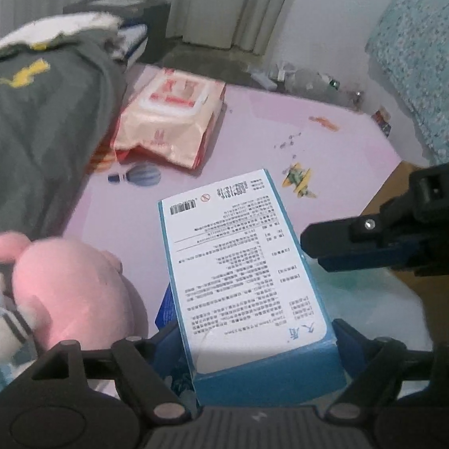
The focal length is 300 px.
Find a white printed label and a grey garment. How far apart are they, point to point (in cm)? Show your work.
White printed label: at (238, 261), depth: about 14.0 cm
Grey garment: at (15, 141), depth: about 18.9 cm
Difference in the image plane: about 23.8 cm
Depth difference = 18.9 - 14.0 = 4.9 cm
Straight-line distance = sqrt(difference in the image plane^2 + depth difference^2) = sqrt(23.8^2 + 4.9^2) = 24.3 cm
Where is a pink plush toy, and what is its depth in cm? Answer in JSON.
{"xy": [70, 289], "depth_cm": 15.2}
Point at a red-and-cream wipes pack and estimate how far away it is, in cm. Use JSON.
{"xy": [171, 114], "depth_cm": 30.5}
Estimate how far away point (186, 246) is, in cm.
14.4
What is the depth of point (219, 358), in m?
0.124
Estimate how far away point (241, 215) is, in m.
0.149
